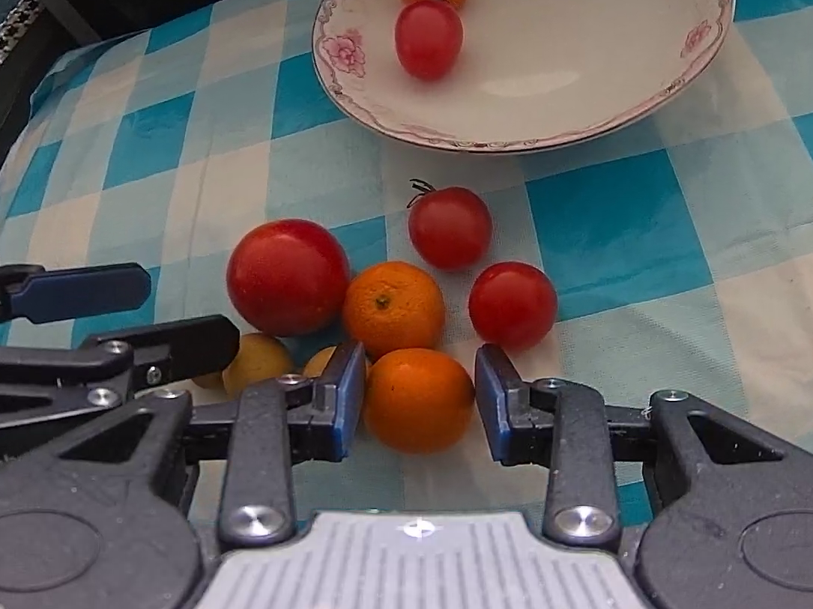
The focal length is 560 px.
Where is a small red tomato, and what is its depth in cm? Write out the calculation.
Position in the image: (515, 302)
Endpoints: (473, 285), (551, 324)
Apparent span = √((551 − 473)² + (324 − 285)²) = 87 px
Actual span ≈ 2.6 cm
Depth = focal length × actual span ÷ apparent span = 560 × 2.6 ÷ 87 = 16.7 cm
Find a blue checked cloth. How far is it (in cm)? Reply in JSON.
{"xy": [793, 248], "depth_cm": 15.5}
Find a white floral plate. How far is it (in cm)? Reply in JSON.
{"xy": [598, 7], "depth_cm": 22.1}
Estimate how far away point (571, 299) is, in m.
0.176
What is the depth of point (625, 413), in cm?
9.2
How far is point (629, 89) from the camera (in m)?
0.193
